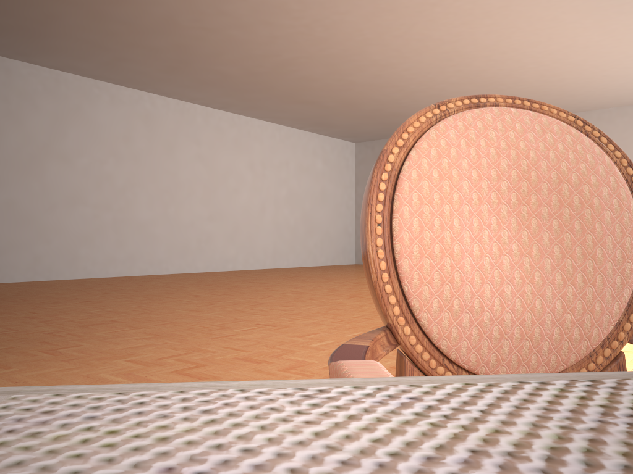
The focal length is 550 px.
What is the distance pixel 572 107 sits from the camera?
1330cm

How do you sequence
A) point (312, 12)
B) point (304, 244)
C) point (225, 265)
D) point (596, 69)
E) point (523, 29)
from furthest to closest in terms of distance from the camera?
point (304, 244) > point (225, 265) > point (596, 69) > point (523, 29) > point (312, 12)

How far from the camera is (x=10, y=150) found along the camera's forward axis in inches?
385

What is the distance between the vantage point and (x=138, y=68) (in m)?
10.3

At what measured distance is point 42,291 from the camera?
26.6ft

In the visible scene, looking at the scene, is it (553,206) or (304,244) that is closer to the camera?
(553,206)

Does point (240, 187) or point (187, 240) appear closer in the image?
point (187, 240)

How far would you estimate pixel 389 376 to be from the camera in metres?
0.42

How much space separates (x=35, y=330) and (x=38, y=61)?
7.28 meters

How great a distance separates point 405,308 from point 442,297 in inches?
1.8

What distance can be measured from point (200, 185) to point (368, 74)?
191 inches

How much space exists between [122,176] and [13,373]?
907cm

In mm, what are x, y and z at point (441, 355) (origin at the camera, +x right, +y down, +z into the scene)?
(155, 138, 678)

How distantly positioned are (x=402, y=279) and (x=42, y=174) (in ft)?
36.0

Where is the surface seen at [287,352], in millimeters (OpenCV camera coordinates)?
(-189, 716, 3613)

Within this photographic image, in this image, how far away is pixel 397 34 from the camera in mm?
8616

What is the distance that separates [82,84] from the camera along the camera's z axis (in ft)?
35.5

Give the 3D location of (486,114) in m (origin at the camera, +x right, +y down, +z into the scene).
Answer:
(0.22, -0.17, 0.72)

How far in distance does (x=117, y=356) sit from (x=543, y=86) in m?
10.8

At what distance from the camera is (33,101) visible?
10082 mm

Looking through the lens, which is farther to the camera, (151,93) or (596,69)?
(151,93)

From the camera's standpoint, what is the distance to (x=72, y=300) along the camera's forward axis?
6.83 meters

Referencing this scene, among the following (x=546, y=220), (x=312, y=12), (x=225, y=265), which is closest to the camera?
(x=546, y=220)
